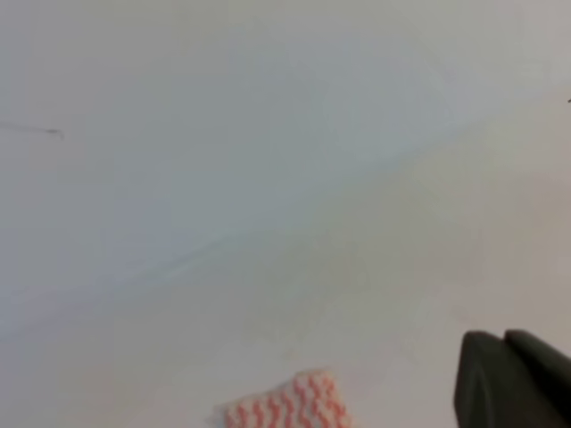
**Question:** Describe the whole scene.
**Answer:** The view is mostly a plain, pale area, with a soft diagonal boundary between a bluish-white part and a warmer beige part. A red-and-pale patterned piece that looks like cloth is partly visible at the bottom edge. Dark, blurry shapes that look like gripper fingers stick into the lower right corner.

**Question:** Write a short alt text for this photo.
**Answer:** A red-and-pale patterned cloth at the bottom edge of a mostly bare, pale view, with dark gripper fingers at the lower right.

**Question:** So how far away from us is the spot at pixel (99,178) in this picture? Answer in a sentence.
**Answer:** From the viewpoint of this photo, the spot at pixel (99,178) is 0.469 metres away.

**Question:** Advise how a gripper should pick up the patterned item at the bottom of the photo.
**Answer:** It looks like soft fabric, so pinch a raised fold or edge and lift it gently.

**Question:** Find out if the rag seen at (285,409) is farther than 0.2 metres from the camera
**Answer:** Yes.

